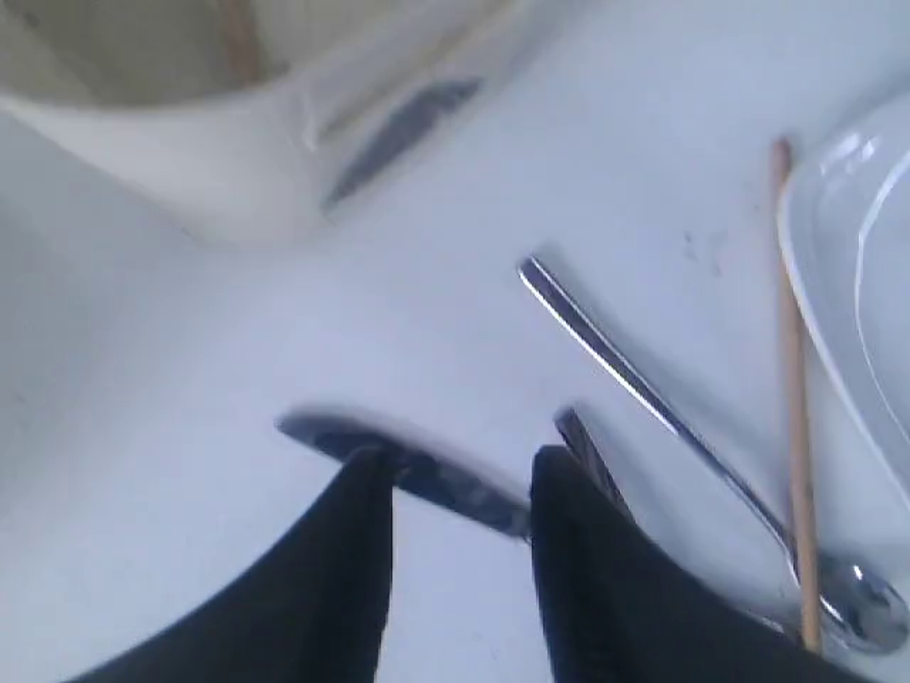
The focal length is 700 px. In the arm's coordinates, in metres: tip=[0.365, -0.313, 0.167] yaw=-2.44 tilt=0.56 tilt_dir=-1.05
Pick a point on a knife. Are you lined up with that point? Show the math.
Knife: pixel (441, 480)
Where the gripper would land: (412, 469)
Offset right in the image ≈ 0.010 m
Offset up in the image ≈ -0.003 m
Image right, in the arm's axes = (cos(yaw), sin(yaw)) = (cos(-2.44), sin(-2.44)) = (-0.764, -0.645)
Image up, in the arm's axes = (-sin(yaw), cos(yaw)) = (0.645, -0.764)
Move = offset right × image right + offset up × image up = 0.010 × (-0.764, -0.645) + (-0.003) × (0.645, -0.764) = (-0.010, -0.004) m
New position = tip + move = (0.365, -0.313) + (-0.010, -0.004) = (0.355, -0.317) m
Length of the move = √((-0.010)² + (-0.004)²) = 0.011 m
Lined up (within 0.02 m)? 0.011 < 0.02, so yes
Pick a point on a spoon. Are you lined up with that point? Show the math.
Spoon: pixel (868, 615)
Where the gripper would land: (412, 469)
Offset right in the image ≈ 0.156 m
Offset up in the image ≈ -0.047 m
Image right, in the arm's axes = (cos(yaw), sin(yaw)) = (cos(-2.44), sin(-2.44)) = (-0.764, -0.645)
Image up, in the arm's axes = (-sin(yaw), cos(yaw)) = (0.645, -0.764)
Move = offset right × image right + offset up × image up = 0.156 × (-0.764, -0.645) + (-0.047) × (0.645, -0.764) = (-0.149, -0.065) m
New position = tip + move = (0.365, -0.313) + (-0.149, -0.065) = (0.216, -0.378) m
Length of the move = √((-0.149)² + (-0.065)²) = 0.163 m
Lined up (within 0.02 m)? 0.163 ≥ 0.02, so no
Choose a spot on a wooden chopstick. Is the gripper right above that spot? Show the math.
Wooden chopstick: pixel (782, 155)
Where the gripper would land: (412, 469)
Offset right in the image ≈ 0.152 m
Offset up in the image ≈ 0.128 m
Image right, in the arm's axes = (cos(yaw), sin(yaw)) = (cos(-2.44), sin(-2.44)) = (-0.764, -0.645)
Image up, in the arm's axes = (-sin(yaw), cos(yaw)) = (0.645, -0.764)
Move = offset right × image right + offset up × image up = 0.152 × (-0.764, -0.645) + 0.128 × (0.645, -0.764) = (-0.034, -0.196) m
New position = tip + move = (0.365, -0.313) + (-0.034, -0.196) = (0.331, -0.509) m
Length of the move = √((-0.034)² + (-0.196)²) = 0.199 m
Lined up (within 0.02 m)? 0.199 ≥ 0.02, so no
